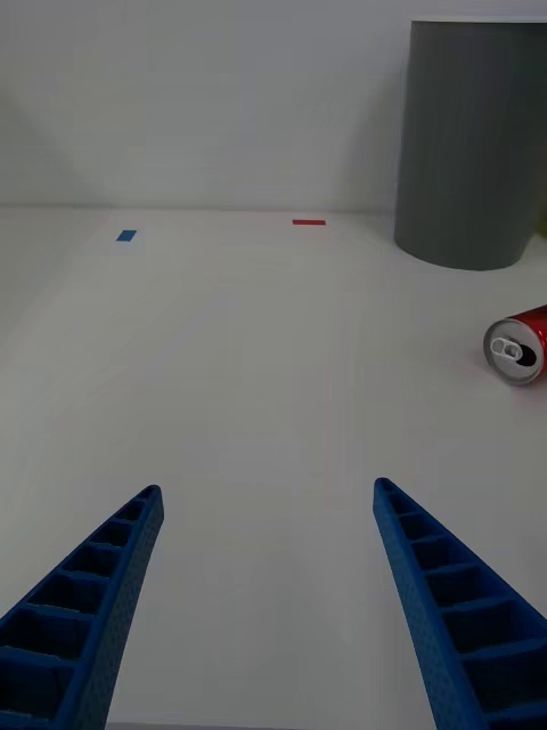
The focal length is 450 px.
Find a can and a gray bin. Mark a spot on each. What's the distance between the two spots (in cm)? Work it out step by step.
Can: pixel (517, 346), depth ≈ 34.1 cm
Gray bin: pixel (470, 143), depth ≈ 43.2 cm
Gap across the image ≈ 20.2 cm
Depth gap = 43.2 - 34.1 = 9.1 cm
Distance = √(gap across the image² + depth gap²) = √(20.2² + 9.1²) = 22.2 cm
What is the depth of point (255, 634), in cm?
20.9
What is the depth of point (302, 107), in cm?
57.5
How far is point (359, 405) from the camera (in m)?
0.334
